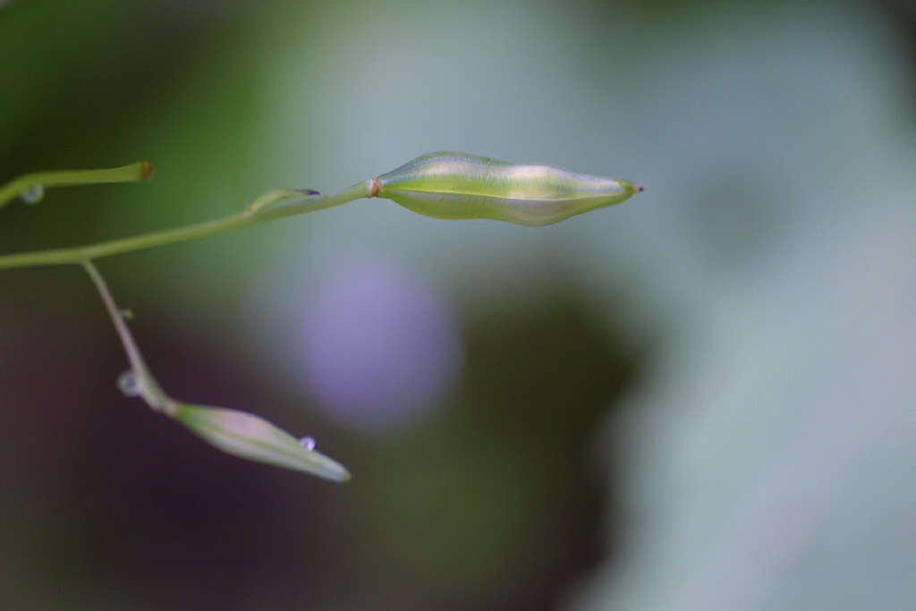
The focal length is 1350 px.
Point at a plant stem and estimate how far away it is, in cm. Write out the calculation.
Position in the image: (129, 345)
Edge pixels: (87, 259), (162, 410)
Apparent size = √((162 - 87)² + (410 - 259)²) = 169 px
True size ≈ 1.2 cm
Distance from the camera = focal length · true size / apparent size = 1350 · 1.2 / 169 = 9.6 cm
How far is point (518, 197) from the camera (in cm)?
10.3
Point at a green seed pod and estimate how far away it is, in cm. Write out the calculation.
Position in the image: (496, 190)
Edge pixels: (369, 182), (639, 191)
Apparent size = √((639 - 369)² + (191 - 182)²) = 270 px
True size ≈ 2.1 cm
Distance from the camera = focal length · true size / apparent size = 1350 · 2.1 / 270 = 10.5 cm
